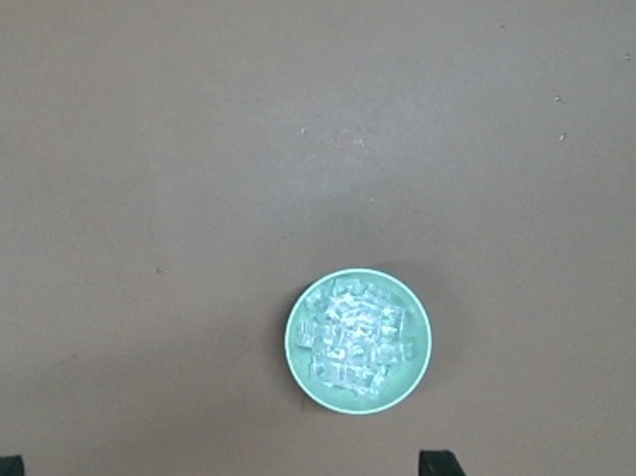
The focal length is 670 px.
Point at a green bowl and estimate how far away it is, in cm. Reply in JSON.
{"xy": [403, 379], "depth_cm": 61.3}
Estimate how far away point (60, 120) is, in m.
0.661
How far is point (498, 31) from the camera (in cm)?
65.5
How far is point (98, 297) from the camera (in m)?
0.663
